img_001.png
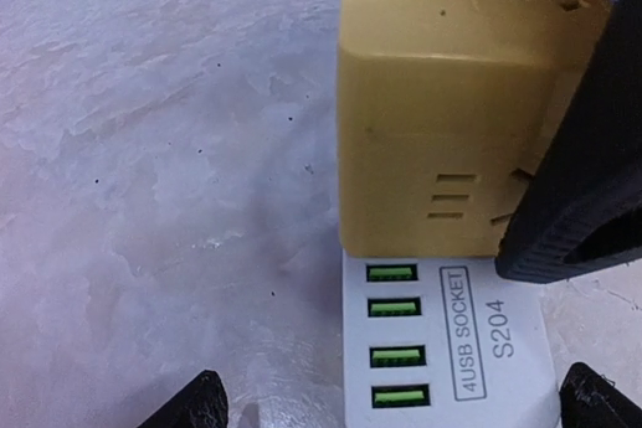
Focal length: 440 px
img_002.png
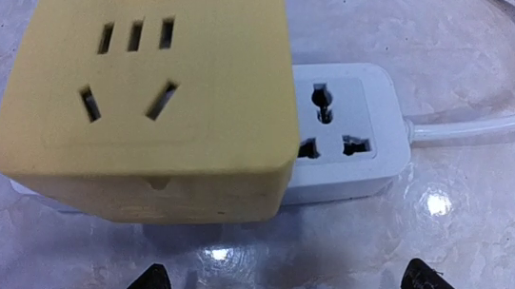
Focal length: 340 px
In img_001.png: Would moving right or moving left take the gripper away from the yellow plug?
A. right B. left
B.
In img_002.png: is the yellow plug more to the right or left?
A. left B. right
A.
